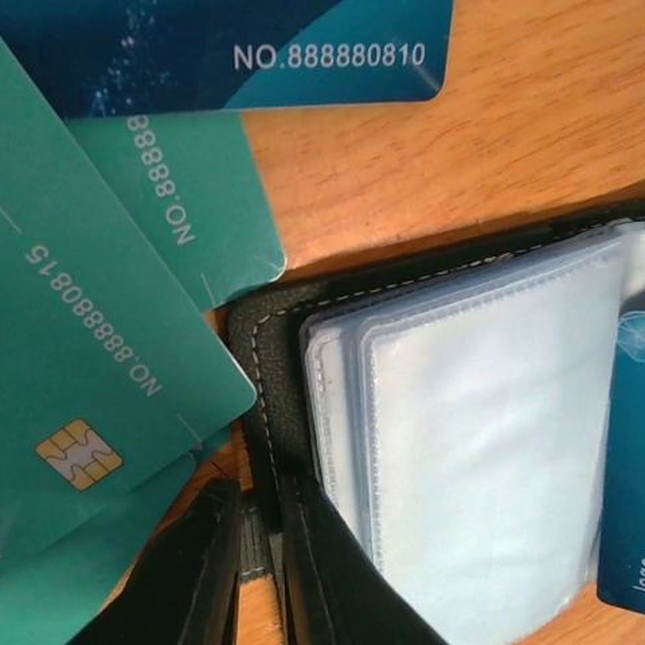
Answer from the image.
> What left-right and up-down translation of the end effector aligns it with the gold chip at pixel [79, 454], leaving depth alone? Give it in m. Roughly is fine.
left: 0.03 m; up: 0.02 m
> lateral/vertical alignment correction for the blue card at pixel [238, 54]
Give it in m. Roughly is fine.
left: 0.00 m; up: 0.07 m
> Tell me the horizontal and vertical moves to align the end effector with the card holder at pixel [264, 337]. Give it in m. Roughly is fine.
right: 0.00 m; up: 0.03 m
